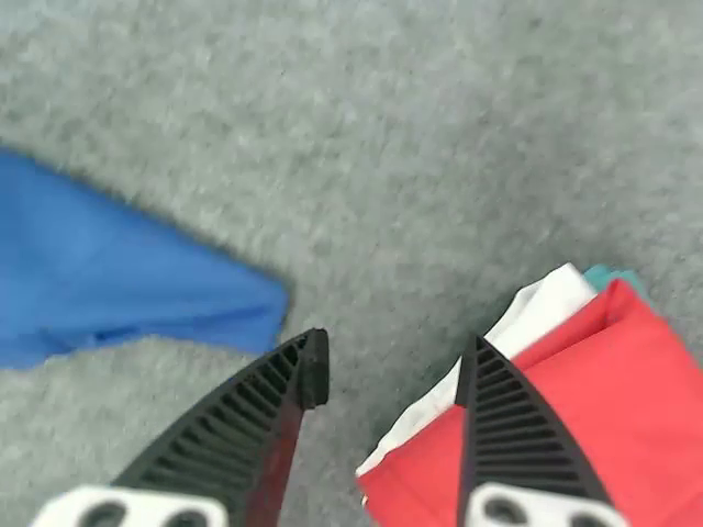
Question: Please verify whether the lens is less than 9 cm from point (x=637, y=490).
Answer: no

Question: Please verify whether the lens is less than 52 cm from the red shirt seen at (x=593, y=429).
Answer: yes

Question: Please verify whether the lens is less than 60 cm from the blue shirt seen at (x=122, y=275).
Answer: yes

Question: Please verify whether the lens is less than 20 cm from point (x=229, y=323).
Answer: no

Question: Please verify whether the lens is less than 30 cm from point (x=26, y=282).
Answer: yes

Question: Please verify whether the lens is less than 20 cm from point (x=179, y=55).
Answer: no

